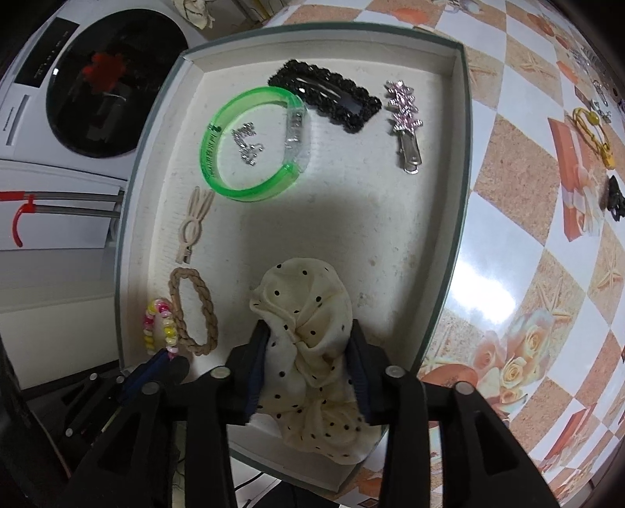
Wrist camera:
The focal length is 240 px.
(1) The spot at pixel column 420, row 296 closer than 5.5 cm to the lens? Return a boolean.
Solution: false
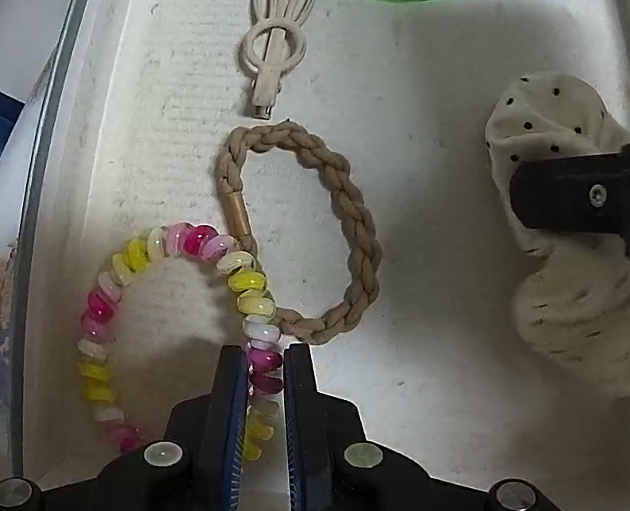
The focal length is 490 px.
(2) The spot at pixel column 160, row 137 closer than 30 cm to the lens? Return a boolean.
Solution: true
